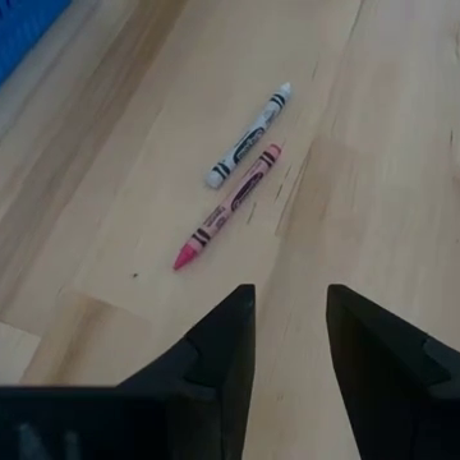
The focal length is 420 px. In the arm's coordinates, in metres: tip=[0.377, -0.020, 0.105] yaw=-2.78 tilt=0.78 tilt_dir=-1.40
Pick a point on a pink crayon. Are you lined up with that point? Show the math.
Pink crayon: at (228, 205)
Going straight down, the gripper lands at: (242, 357)
Error right in the image: about -0.011 m
Error up in the image: about 0.081 m
Image right, in the arm's axes = (cos(yaw), sin(yaw)) = (cos(-2.78), sin(-2.78)) = (-0.935, -0.354)
Image up, in the arm's axes = (-sin(yaw), cos(yaw)) = (0.354, -0.935)
Move = error right * image right + error up * image up = -0.011 * (-0.935, -0.354) + 0.081 * (0.354, -0.935) = (0.039, -0.072) m
Goal = tip + move = (0.377, -0.020) + (0.039, -0.072) = (0.416, -0.092) m
Distance to move = sqrt(0.039^2 + (-0.072)^2) = 0.082 m
Lined up (within 0.02 m)? 0.082 >= 0.02, so no
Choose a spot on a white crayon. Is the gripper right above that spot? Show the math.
White crayon: at (249, 134)
Going straight down, the gripper lands at: (242, 357)
Error right in the image: about 0.000 m
Error up in the image: about 0.124 m
Image right, in the arm's axes = (cos(yaw), sin(yaw)) = (cos(-2.78), sin(-2.78)) = (-0.935, -0.354)
Image up, in the arm's axes = (-sin(yaw), cos(yaw)) = (0.354, -0.935)
Move = error right * image right + error up * image up = 0.000 * (-0.935, -0.354) + 0.124 * (0.354, -0.935) = (0.044, -0.116) m
Goal = tip + move = (0.377, -0.020) + (0.044, -0.116) = (0.421, -0.136) m
Distance to move = sqrt(0.044^2 + (-0.116)^2) = 0.124 m
Lined up (within 0.02 m)? 0.124 >= 0.02, so no
